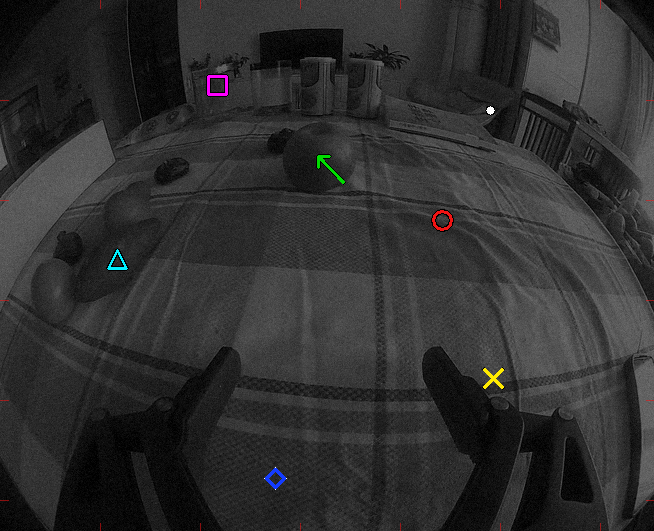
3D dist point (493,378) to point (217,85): 0.602 m
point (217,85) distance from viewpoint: 0.400 m
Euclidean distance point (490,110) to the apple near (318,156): 1.834 m
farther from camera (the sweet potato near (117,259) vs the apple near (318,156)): the apple
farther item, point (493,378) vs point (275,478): point (493,378)
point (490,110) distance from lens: 1.280 m
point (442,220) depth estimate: 0.212 m
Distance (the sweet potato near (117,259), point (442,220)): 0.263 m
